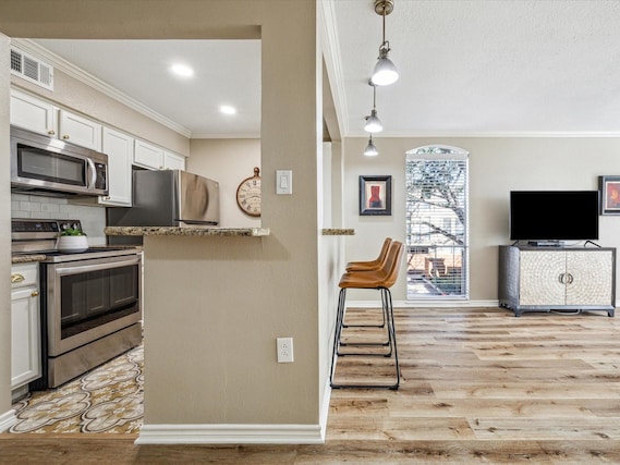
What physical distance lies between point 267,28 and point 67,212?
258 cm

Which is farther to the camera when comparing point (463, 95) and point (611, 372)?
point (463, 95)

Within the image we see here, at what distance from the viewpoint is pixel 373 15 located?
202 centimetres

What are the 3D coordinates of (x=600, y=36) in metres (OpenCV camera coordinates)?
(1.98, -1.33, 2.18)

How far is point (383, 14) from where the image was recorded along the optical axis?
6.42 ft

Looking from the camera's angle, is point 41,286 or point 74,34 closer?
point 74,34

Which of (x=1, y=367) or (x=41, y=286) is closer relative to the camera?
(x=1, y=367)

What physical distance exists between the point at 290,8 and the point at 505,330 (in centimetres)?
350

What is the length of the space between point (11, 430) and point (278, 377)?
58.0 inches

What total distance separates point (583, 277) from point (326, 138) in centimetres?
354

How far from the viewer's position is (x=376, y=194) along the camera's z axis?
14.7 ft

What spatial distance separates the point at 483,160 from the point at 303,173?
372 cm

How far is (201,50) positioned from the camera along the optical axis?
8.19 ft

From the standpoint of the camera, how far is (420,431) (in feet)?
5.68

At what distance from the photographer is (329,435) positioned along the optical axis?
1720 millimetres

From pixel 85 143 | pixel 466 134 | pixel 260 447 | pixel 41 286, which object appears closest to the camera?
pixel 260 447

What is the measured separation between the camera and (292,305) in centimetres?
166

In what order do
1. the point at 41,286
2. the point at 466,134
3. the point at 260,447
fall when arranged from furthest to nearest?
the point at 466,134
the point at 41,286
the point at 260,447

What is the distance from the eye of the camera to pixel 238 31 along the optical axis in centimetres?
169

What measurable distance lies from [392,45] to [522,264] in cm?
304

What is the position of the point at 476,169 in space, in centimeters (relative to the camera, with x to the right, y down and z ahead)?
(225, -85, 441)

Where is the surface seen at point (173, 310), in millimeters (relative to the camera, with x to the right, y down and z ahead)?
(-669, 387, 1680)

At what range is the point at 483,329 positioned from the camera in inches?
136
